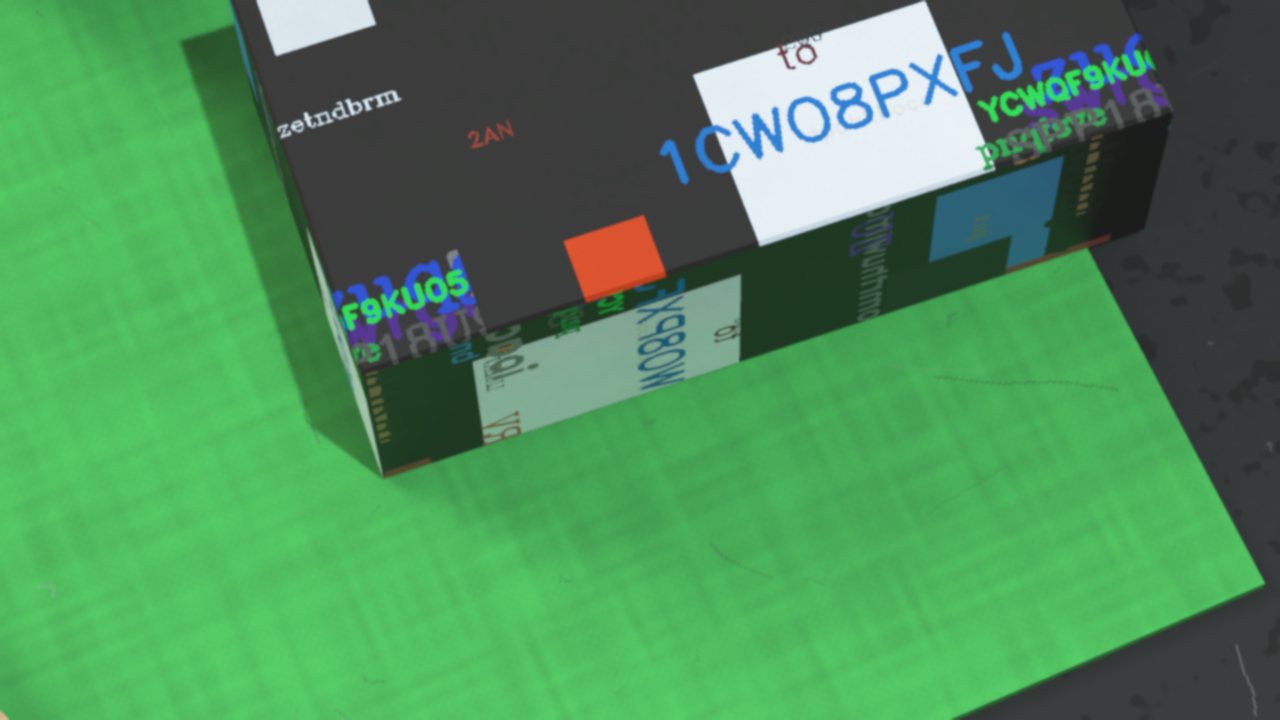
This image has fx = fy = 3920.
What's the camera's distance to the spot at 1071,385?
80.1cm

Please determine how far apart the spot at 1075,298 and the spot at 128,519 are.
19.9cm

How far off is the spot at 128,519 from whoever took this picture?
79.3cm

Give me the depth of the spot at 1075,298.
80.8cm

Distance of the spot at 571,117 from the lens?
76.2cm

Give the depth of the spot at 314,266 relative to the camera.
79.1cm

Find the distance between the spot at 885,148 and the camera.
75.8cm

What's the depth of the spot at 1159,529 in this frame?
78.9cm

